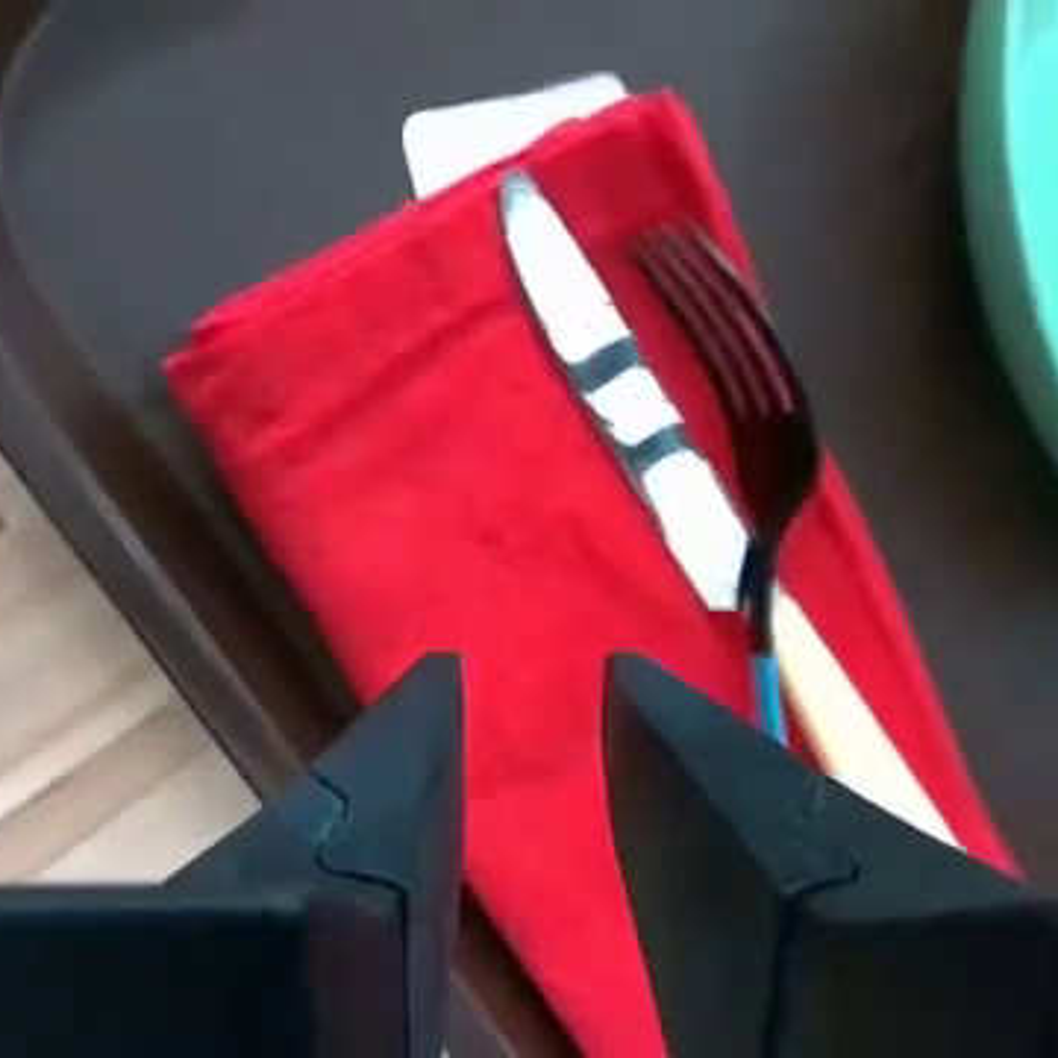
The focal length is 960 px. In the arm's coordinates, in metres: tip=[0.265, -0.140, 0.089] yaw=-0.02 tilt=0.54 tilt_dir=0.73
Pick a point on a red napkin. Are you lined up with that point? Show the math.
Red napkin: pixel (454, 524)
Where the gripper would land: (337, 637)
Offset right in the image ≈ 0.024 m
Offset up in the image ≈ 0.022 m
Image right, in the arm's axes = (cos(yaw), sin(yaw)) = (cos(-0.02), sin(-0.02)) = (1.000, -0.020)
Image up, in the arm's axes = (-sin(yaw), cos(yaw)) = (0.020, 1.000)
Move = offset right × image right + offset up × image up = 0.024 × (1.000, -0.020) + 0.022 × (0.020, 1.000) = (0.024, 0.022) m
Goal = tip + move = (0.265, -0.140) + (0.024, 0.022) = (0.289, -0.118) m
Distance to move = √(0.024² + 0.022²) = 0.033 m
Lined up (within 0.02 m)? 0.033 ≥ 0.02, so no
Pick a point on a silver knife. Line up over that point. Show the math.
Silver knife: pixel (598, 348)
Where the gripper would land: (337, 637)
Offset right in the image ≈ 0.054 m
Offset up in the image ≈ 0.059 m
Image right, in the arm's axes = (cos(yaw), sin(yaw)) = (cos(-0.02), sin(-0.02)) = (1.000, -0.020)
Image up, in the arm's axes = (-sin(yaw), cos(yaw)) = (0.020, 1.000)
Move = offset right × image right + offset up × image up = 0.054 × (1.000, -0.020) + 0.059 × (0.020, 1.000) = (0.055, 0.058) m
Goal = tip + move = (0.265, -0.140) + (0.055, 0.058) = (0.320, -0.082) m
Distance to move = √(0.055² + 0.058²) = 0.080 m
Lined up before the move (within 0.02 m)? 0.080 ≥ 0.02, so no
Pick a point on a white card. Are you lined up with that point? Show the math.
White card: pixel (465, 133)
Where the gripper would land: (337, 637)
Offset right in the image ≈ 0.030 m
Offset up in the image ≈ 0.107 m
Image right, in the arm's axes = (cos(yaw), sin(yaw)) = (cos(-0.02), sin(-0.02)) = (1.000, -0.020)
Image up, in the arm's axes = (-sin(yaw), cos(yaw)) = (0.020, 1.000)
Move = offset right × image right + offset up × image up = 0.030 × (1.000, -0.020) + 0.107 × (0.020, 1.000) = (0.032, 0.106) m
Goal = tip + move = (0.265, -0.140) + (0.032, 0.106) = (0.297, -0.034) m
Distance to move = √(0.032² + 0.106²) = 0.111 m
Lined up (within 0.02 m)? 0.111 ≥ 0.02, so no
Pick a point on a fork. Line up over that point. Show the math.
Fork: pixel (715, 304)
Where the gripper would land: (337, 637)
Offset right in the image ≈ 0.080 m
Offset up in the image ≈ 0.071 m
Image right, in the arm's axes = (cos(yaw), sin(yaw)) = (cos(-0.02), sin(-0.02)) = (1.000, -0.020)
Image up, in the arm's axes = (-sin(yaw), cos(yaw)) = (0.020, 1.000)
Move = offset right × image right + offset up × image up = 0.080 × (1.000, -0.020) + 0.071 × (0.020, 1.000) = (0.081, 0.069) m
Goal = tip + move = (0.265, -0.140) + (0.081, 0.069) = (0.346, -0.071) m
Distance to move = √(0.081² + 0.069²) = 0.106 m
Lined up before the move (within 0.02 m)? 0.106 ≥ 0.02, so no
